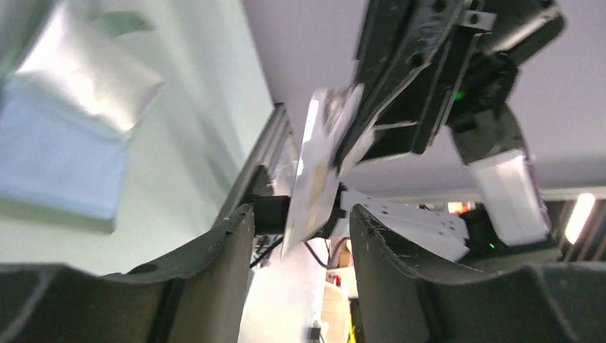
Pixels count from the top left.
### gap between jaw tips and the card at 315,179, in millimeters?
18 millimeters

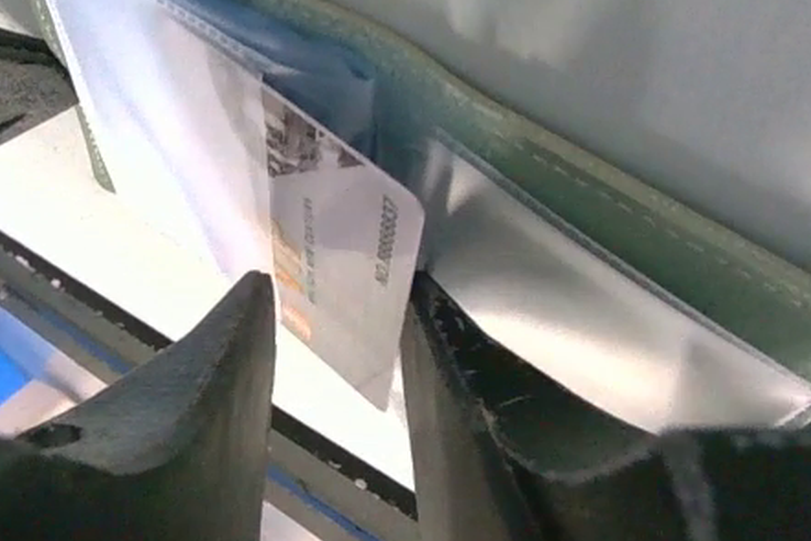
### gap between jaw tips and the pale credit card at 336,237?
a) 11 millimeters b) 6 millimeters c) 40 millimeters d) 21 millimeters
d

